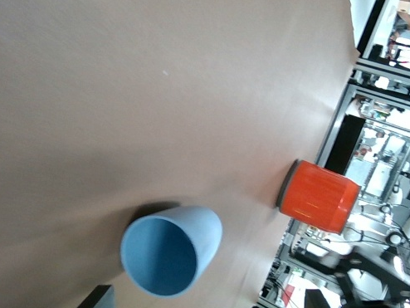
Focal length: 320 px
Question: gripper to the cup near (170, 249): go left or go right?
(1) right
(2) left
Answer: (2)

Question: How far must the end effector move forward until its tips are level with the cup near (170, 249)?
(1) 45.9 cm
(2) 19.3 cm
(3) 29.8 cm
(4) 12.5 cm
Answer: (2)

